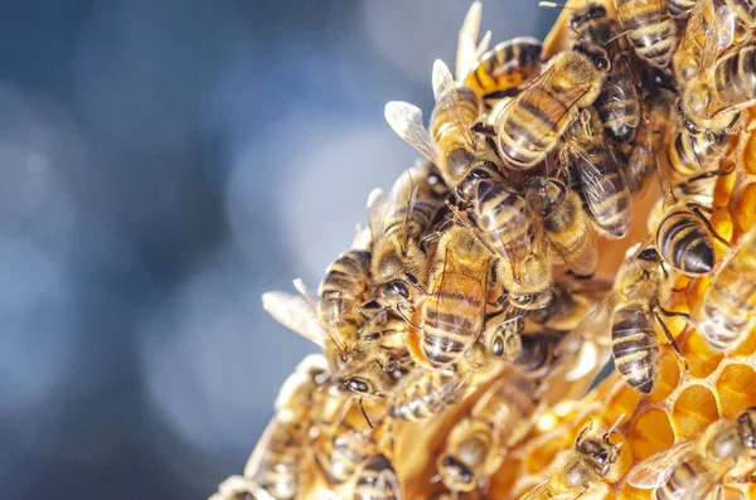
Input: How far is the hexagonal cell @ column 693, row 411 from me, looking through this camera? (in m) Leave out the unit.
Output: 0.11
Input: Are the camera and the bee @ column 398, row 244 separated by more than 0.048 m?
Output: yes
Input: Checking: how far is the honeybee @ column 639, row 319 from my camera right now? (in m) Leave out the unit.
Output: 0.11
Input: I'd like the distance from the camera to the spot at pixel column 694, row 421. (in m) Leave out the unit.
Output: 0.11
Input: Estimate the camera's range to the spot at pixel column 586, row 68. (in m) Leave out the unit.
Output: 0.11
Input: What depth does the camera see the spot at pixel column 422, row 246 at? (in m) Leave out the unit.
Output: 0.11
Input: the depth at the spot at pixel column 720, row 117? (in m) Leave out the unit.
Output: 0.10
